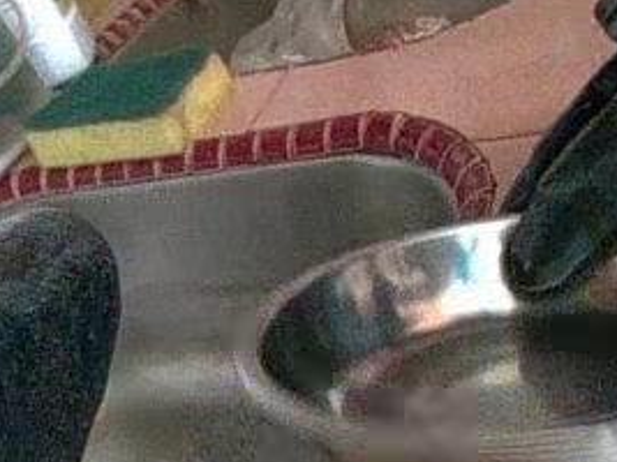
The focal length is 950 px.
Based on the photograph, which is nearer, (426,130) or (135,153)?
(426,130)

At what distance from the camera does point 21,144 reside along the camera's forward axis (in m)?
0.515

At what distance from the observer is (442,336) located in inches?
11.03

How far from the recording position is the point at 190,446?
51.5 cm

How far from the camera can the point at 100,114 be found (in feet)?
1.572

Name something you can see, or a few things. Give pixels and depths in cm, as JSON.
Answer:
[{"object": "bowl", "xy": [493, 366], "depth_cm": 26.8}]

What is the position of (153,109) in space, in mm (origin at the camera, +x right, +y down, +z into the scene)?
(-76, -61, 464)

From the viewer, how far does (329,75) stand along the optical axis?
18.76 inches

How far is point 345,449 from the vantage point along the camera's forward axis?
0.208m

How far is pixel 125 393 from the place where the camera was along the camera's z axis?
55.7 cm

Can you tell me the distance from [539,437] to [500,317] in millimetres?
93

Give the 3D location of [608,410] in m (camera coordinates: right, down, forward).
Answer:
(0.076, 0.045, 0.235)

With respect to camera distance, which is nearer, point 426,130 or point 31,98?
point 426,130

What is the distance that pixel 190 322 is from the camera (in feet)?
1.726

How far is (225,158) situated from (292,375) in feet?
0.743

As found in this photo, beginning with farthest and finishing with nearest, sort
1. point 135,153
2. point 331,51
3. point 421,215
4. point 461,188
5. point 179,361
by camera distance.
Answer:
point 331,51
point 179,361
point 135,153
point 421,215
point 461,188

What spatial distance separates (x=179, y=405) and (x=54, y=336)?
1.531ft
